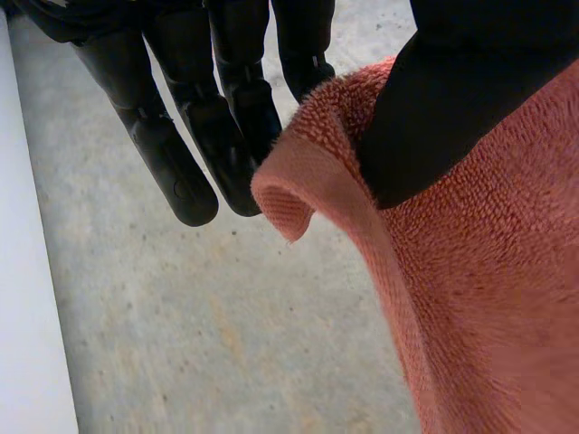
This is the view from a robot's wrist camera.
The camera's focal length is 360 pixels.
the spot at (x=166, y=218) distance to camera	61.4 centimeters
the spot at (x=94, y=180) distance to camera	66.2 centimeters
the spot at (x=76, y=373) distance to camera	50.4 centimeters
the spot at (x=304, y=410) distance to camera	45.0 centimeters
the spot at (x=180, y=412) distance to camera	46.6 centimeters
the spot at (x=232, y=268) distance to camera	56.0 centimeters
